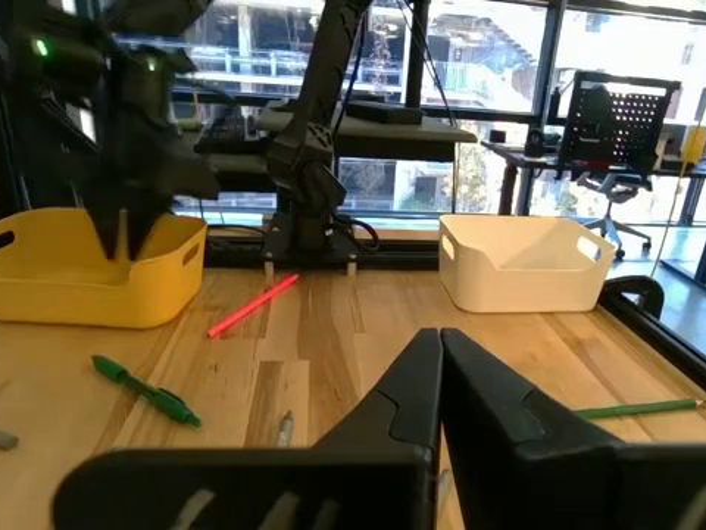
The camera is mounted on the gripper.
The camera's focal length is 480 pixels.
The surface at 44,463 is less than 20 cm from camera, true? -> no
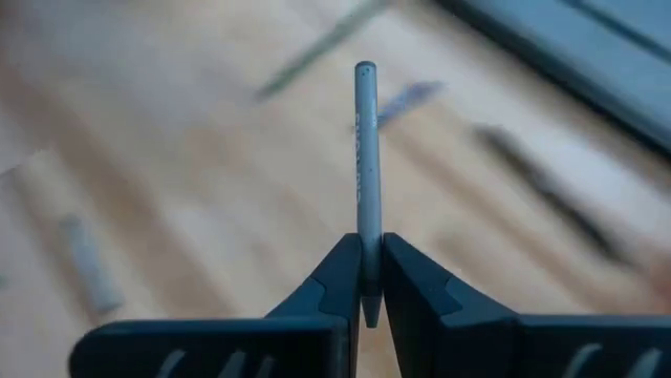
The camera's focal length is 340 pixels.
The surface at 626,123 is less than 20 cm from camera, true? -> no
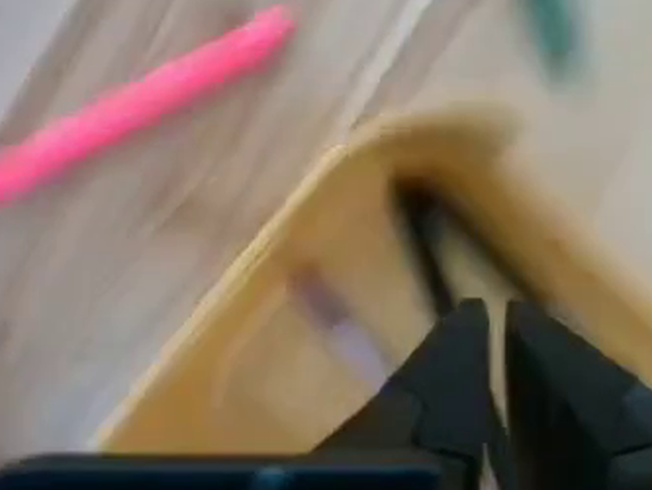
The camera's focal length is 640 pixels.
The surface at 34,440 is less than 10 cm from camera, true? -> no
